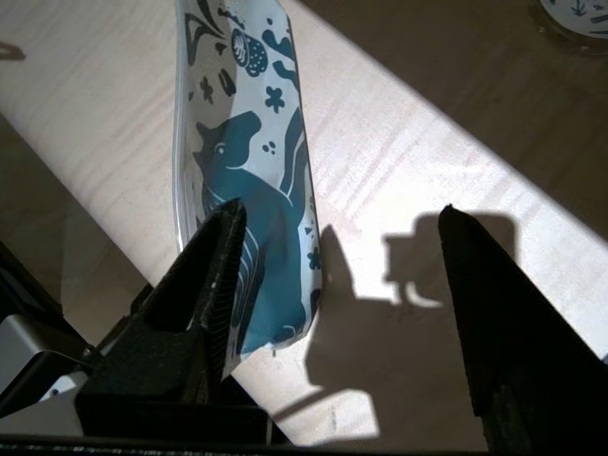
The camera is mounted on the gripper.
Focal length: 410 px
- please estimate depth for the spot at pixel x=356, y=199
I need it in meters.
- 0.238 meters.
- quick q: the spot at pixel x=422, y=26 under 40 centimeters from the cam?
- Yes.
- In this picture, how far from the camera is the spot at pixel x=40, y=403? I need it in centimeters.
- 35.8 centimeters.
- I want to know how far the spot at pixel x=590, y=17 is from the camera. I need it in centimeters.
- 17.5 centimeters.
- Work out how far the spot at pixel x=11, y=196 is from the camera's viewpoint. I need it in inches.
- 52.3 inches.
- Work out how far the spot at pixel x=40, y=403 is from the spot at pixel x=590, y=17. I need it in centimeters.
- 47.3 centimeters.
